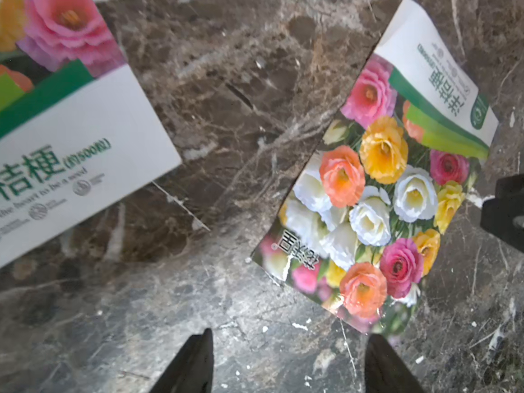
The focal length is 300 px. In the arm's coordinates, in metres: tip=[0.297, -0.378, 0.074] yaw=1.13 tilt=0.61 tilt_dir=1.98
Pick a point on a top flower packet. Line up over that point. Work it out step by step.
Top flower packet: pixel (350, 242)
Spot straight below the gripper: (234, 284)
Offset right in the picture ≈ 0.069 m
Offset up in the picture ≈ 0.013 m
Picture right, in the arm's axes = (cos(yaw), sin(yaw)) = (cos(1.13), sin(1.13)) = (0.427, 0.904)
Picture up, in the arm's axes = (-sin(yaw), cos(yaw)) = (-0.904, 0.427)
Move = offset right · picture right + offset up · picture up = 0.069 · (0.427, 0.904) + 0.013 · (-0.904, 0.427) = (0.018, 0.068) m
Target = tip + move = (0.297, -0.378) + (0.018, 0.068) = (0.315, -0.310) m
Distance to move = √(0.018² + 0.068²) = 0.070 m
Lined up before moving (within 0.02 m)? 0.070 ≥ 0.02, so no
